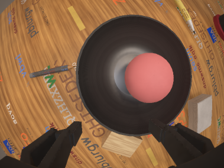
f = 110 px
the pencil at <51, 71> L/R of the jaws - Left.
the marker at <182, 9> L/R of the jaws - Right.
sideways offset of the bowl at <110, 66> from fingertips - Left 0.5 centimetres.
